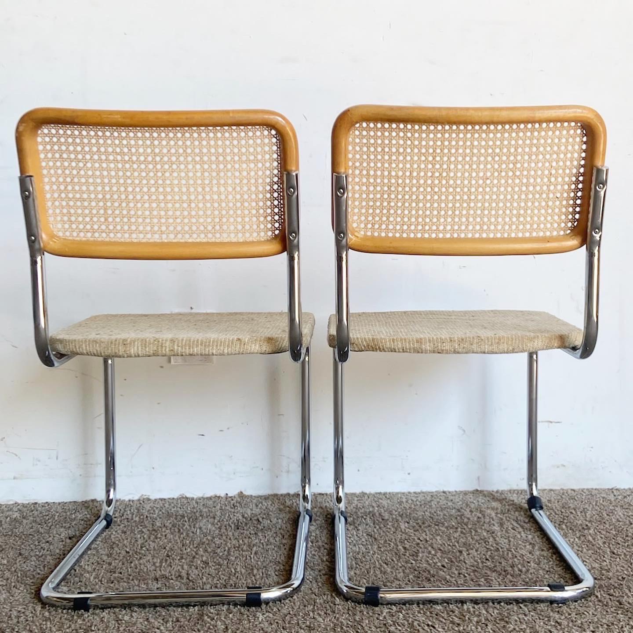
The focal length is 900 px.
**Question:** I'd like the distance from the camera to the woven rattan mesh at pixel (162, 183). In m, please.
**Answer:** 1.446 meters

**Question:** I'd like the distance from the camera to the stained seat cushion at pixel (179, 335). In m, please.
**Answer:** 1.491 meters

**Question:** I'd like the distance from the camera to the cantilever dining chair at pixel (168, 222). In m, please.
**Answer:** 1.460 meters

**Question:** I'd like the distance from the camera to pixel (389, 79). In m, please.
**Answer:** 1.873 meters

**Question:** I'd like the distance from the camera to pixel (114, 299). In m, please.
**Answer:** 1.932 meters

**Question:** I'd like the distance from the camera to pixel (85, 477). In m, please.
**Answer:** 1.993 meters

